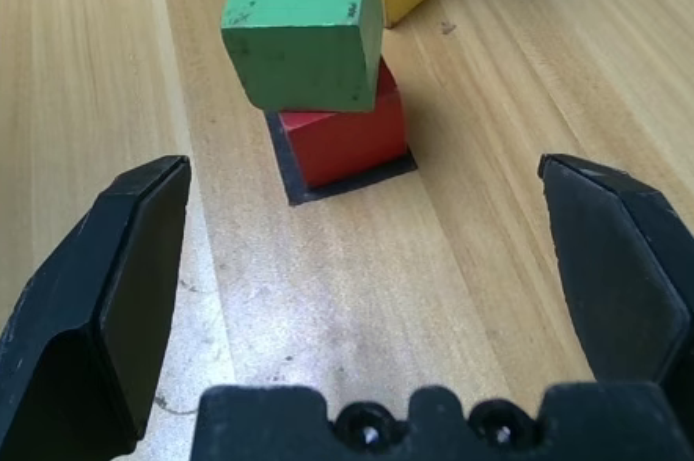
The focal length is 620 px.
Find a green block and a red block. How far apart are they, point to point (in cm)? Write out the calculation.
Green block: at (303, 8), depth ≈ 17.3 cm
Red block: at (335, 145), depth ≈ 21.3 cm
Gap in the image plane ≈ 3.9 cm
Depth gap = 21.3 − 17.3 = 4.0 cm
Straight-line distance = √(gap in the image plane² + depth gap²) = √(3.9² + 4.0²) = 5.6 cm
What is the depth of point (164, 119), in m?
0.256
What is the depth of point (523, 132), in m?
0.225
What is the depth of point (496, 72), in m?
0.242
